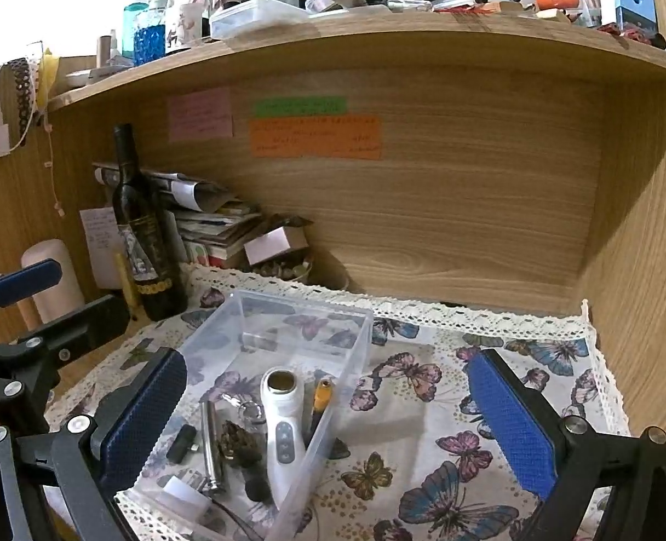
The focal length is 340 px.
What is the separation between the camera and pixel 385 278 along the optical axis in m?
0.53

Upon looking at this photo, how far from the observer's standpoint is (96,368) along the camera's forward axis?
0.35 metres

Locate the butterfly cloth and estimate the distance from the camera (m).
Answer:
(445, 499), 0.220 m

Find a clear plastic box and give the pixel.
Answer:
(354, 362)

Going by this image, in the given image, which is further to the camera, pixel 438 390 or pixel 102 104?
pixel 102 104

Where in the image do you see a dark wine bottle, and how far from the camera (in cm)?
(146, 236), 40.9 cm

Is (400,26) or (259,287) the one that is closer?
(400,26)

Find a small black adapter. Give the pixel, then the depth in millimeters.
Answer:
[182,444], 263 millimeters

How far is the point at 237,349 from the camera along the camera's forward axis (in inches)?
15.72

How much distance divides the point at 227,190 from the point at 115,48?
32.1 cm

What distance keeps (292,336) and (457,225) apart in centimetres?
27.2

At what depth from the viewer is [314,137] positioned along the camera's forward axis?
463 mm

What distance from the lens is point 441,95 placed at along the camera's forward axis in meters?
0.38

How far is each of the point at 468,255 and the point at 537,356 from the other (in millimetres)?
178

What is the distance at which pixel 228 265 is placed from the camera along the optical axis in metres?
0.48

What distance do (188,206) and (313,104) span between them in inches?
9.20

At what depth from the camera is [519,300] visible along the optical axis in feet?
1.52

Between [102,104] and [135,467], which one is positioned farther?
[102,104]

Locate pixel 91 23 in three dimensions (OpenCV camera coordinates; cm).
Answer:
(-45.4, -46.0, 38.0)

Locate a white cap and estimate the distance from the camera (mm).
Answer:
(184, 496), 209 mm

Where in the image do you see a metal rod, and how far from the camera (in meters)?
[212,444], 0.260 meters

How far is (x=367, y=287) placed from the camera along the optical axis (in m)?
0.54

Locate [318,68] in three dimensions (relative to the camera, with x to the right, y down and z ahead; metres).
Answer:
(-0.018, -0.262, 0.382)
